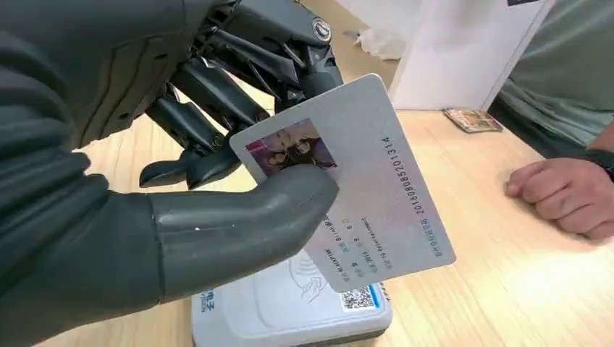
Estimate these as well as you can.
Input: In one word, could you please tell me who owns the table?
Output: Unknown.
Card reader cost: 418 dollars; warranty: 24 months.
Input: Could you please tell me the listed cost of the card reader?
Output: The listed cost of the card reader is 418 dollars.
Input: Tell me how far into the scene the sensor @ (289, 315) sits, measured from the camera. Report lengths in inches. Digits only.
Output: 7
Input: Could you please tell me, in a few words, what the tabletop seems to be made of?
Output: Light-coloured wood or wood laminate.
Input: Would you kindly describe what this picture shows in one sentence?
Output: A black robotic hand holds a pale card with a small photo on it above a white device on a table, while a person's closed hand rests on the right.
